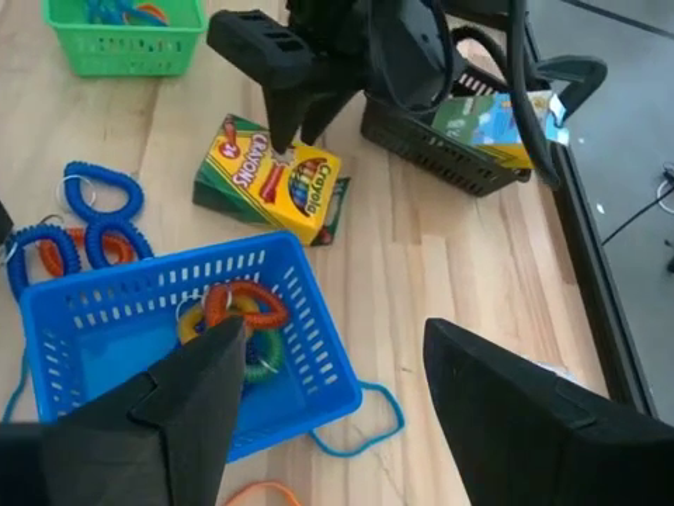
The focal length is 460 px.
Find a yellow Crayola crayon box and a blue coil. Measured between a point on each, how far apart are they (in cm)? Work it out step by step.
Yellow Crayola crayon box: at (271, 191), depth ≈ 32.3 cm
Blue coil: at (82, 169), depth ≈ 31.7 cm
Gap across the image ≈ 13.3 cm
Depth gap = 32.3 − 31.7 = 0.6 cm
Total distance = √(gap across the image² + depth gap²) = √(13.3² + 0.6²) = 13.3 cm
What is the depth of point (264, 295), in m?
0.296
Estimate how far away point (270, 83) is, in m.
0.242
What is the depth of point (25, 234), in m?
0.278
